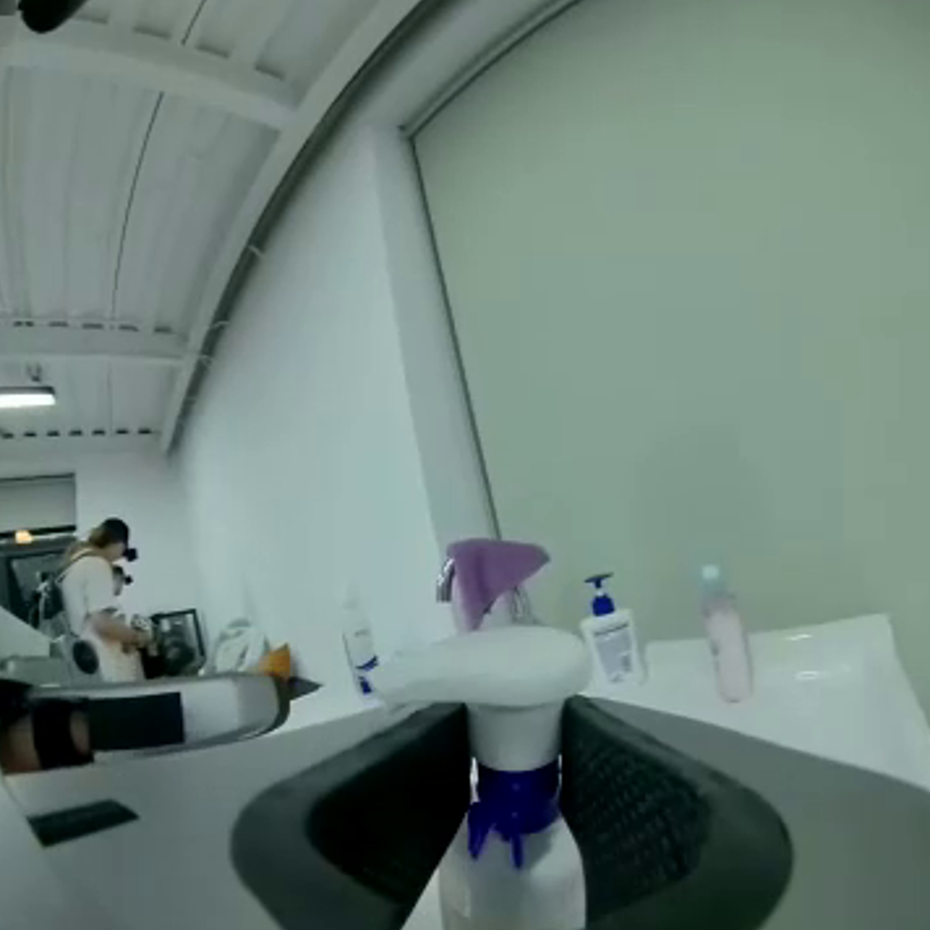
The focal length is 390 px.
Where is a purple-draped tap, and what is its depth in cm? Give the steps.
Location: (495, 573)
Endpoints: (437, 585), (523, 585)
Apparent size = 523 − 437 = 86 px
Real size ≈ 13.2 cm
Distance from the camera = focal length × real size ÷ apparent size = 390 × 13.2 ÷ 86 = 59.9 cm
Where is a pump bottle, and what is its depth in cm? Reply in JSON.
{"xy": [612, 630], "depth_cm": 52.7}
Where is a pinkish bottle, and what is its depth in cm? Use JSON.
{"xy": [724, 636], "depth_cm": 43.9}
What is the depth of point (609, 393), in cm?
78.2
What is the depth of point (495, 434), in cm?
97.0
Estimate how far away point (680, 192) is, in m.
0.634
